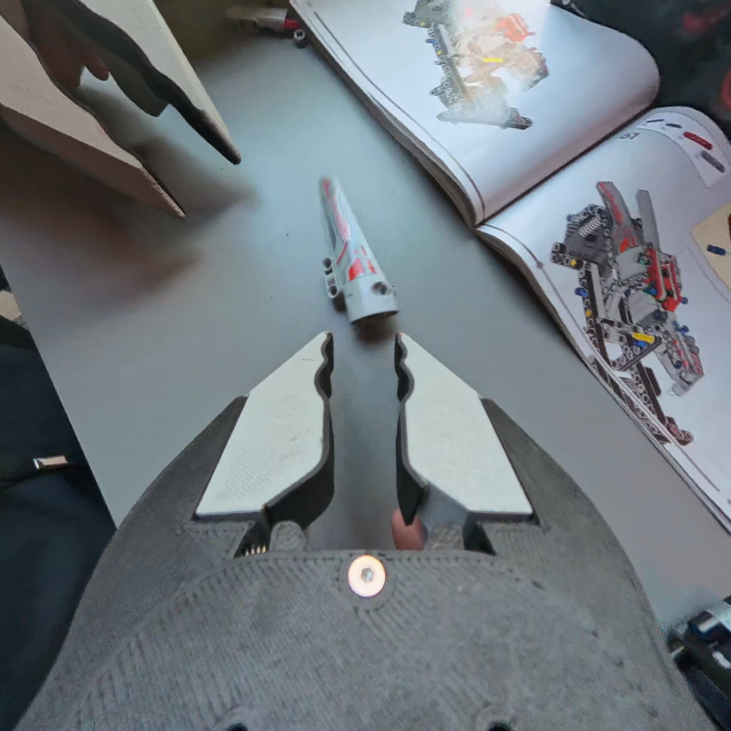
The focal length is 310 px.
Point x=645, y=491 and point x=358, y=55: which of them is farther from the lens?
point x=358, y=55
Which is at a greater distance from the camera, point x=436, y=511 or point x=197, y=67?
point x=197, y=67
Please report the distance between the lens and point x=237, y=327. [cm] Digits only.
17.0
Along the viewing direction, how far away is point x=656, y=21 (cm)? Digits only.
15.6
